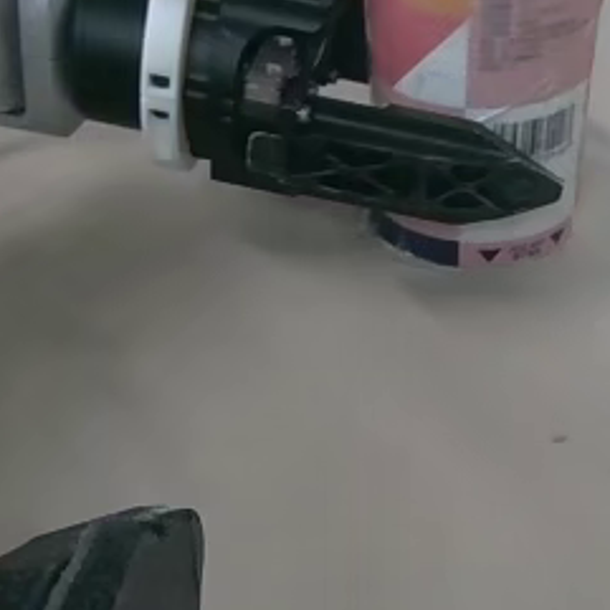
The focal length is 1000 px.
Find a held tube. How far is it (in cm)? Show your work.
Pixel: (484, 13)
Edge pixels: (370, 50), (593, 50)
Span in the image = 593 - 370 = 223 px
Real span ≈ 6.0 cm
Depth = focal length * real span / span in the image = 1000 * 6.0 / 223 = 26.9 cm
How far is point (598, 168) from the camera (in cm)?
31.0
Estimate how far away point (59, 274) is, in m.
0.28
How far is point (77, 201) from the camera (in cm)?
30.6
